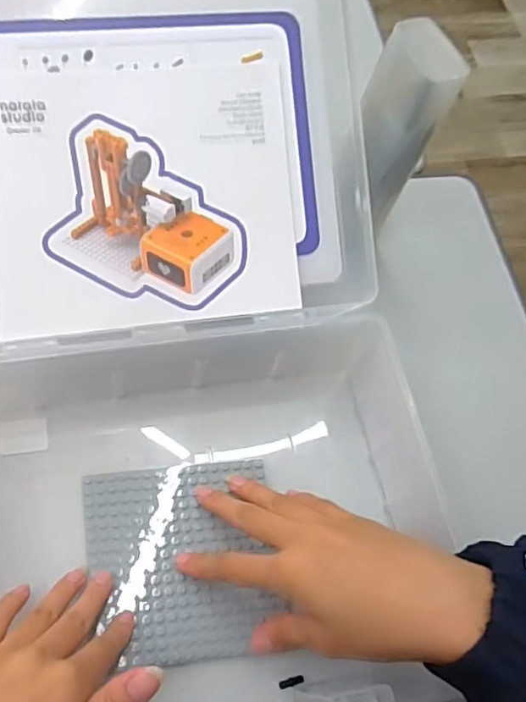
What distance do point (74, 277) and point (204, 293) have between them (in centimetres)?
8.4

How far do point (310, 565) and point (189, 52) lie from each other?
0.325m

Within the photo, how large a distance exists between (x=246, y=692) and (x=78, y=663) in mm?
135

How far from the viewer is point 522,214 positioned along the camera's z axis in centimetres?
143.9

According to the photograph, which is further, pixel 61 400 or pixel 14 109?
pixel 61 400

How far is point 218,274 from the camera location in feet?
1.289

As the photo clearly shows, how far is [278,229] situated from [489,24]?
156.0 cm

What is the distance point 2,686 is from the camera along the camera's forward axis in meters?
0.238

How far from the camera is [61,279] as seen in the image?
363 millimetres

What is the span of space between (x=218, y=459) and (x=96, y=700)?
0.190 meters

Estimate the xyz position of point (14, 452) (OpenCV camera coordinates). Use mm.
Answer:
(-175, 72, 383)

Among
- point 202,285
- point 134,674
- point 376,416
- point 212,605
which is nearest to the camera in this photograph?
point 134,674

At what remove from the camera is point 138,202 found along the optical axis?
38.1 centimetres

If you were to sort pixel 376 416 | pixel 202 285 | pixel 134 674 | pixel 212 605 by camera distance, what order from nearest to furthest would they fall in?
pixel 134 674 → pixel 212 605 → pixel 202 285 → pixel 376 416

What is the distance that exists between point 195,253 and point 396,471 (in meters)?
0.199

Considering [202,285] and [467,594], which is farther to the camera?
[202,285]

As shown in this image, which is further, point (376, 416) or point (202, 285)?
point (376, 416)

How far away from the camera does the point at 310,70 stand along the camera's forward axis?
1.386ft

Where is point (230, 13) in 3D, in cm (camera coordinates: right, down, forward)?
(-2.5, -21.0, 40.6)

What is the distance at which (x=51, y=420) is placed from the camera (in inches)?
15.62

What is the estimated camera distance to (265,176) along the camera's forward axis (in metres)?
0.407

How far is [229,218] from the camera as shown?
0.398 meters

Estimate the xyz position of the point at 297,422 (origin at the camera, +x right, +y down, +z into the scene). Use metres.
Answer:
(0.024, 0.057, 0.444)
